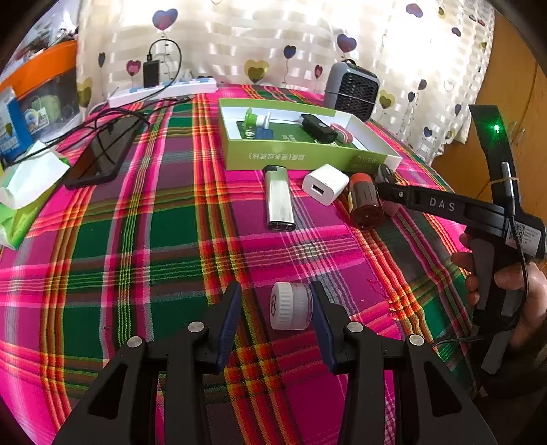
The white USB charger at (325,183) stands 0.021m high.
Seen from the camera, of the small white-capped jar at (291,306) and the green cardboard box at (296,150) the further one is the green cardboard box.
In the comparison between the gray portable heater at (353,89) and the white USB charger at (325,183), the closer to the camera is the white USB charger.
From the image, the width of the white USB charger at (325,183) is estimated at 0.034m.
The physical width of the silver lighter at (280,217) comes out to 0.021m.
